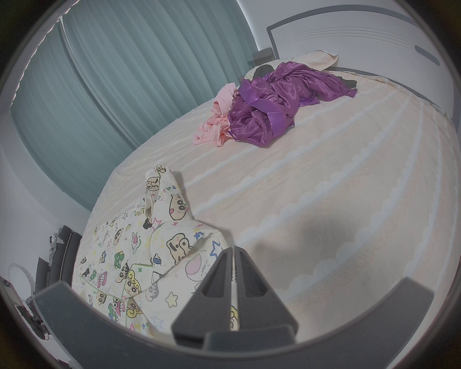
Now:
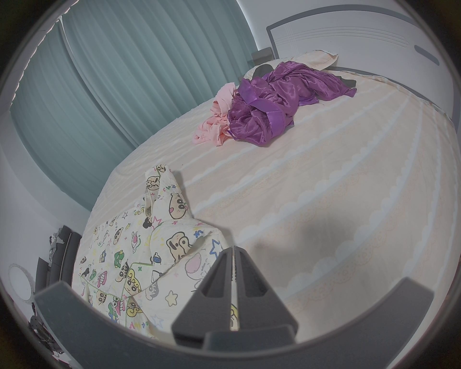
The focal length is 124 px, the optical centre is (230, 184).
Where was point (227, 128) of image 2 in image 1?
[228, 129]
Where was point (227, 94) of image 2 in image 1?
[228, 95]
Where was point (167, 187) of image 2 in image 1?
[167, 187]
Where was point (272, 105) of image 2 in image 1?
[273, 105]
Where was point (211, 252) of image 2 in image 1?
[211, 254]
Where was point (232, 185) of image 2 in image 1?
[232, 186]
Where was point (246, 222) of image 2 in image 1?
[246, 224]
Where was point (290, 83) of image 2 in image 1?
[291, 84]
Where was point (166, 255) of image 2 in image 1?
[166, 257]
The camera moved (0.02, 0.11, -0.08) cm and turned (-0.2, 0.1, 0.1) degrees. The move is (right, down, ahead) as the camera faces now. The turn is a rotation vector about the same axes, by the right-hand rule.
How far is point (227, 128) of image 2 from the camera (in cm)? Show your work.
In image 1: (228, 129)
Lens distortion: small
Corrected for the turn = (228, 129) rotated by (0.2, -0.1, -0.1) degrees = (228, 128)
Shift in x = 228 - 227 = 1 px, too small to triangulate
Depth by eye ≈ 29.7 cm
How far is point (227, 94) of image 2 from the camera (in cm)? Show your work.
In image 1: (228, 95)
Lens distortion: too large to triangulate
Depth by eye ≈ 31.5 cm
